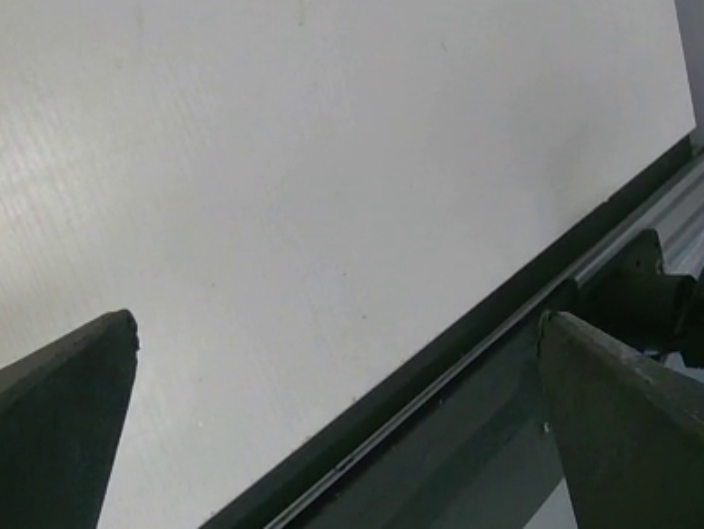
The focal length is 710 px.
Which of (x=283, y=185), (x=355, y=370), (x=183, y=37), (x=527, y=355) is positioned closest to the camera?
(x=183, y=37)

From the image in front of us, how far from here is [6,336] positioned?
275 mm

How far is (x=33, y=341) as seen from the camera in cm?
28.3

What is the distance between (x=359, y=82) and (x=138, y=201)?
0.503ft

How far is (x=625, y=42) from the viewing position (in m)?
0.627

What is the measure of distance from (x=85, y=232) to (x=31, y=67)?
6.9 cm

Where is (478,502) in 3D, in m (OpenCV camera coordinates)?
(0.083, 0.158, 0.475)

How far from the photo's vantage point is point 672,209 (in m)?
0.694

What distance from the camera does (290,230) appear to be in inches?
14.60

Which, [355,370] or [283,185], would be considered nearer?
[283,185]

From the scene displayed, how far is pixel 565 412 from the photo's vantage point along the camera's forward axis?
13.5 centimetres

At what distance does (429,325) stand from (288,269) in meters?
0.118

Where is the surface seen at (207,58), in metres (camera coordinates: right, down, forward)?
(-0.069, -0.097, 0.334)

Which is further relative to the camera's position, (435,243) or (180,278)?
(435,243)

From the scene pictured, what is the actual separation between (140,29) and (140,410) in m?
0.168

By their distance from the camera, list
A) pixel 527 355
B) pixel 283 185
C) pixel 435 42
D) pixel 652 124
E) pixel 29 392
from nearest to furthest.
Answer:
pixel 29 392 → pixel 283 185 → pixel 435 42 → pixel 527 355 → pixel 652 124

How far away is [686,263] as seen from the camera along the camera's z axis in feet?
2.357

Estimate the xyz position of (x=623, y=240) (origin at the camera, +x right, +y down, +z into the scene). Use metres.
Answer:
(0.233, -0.021, 0.616)

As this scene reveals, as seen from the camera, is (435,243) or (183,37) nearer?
(183,37)

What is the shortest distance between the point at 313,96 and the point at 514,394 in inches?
10.19

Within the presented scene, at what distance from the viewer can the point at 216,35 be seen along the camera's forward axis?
0.338 metres

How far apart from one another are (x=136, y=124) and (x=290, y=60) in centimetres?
9.6

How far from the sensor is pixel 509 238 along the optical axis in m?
0.505
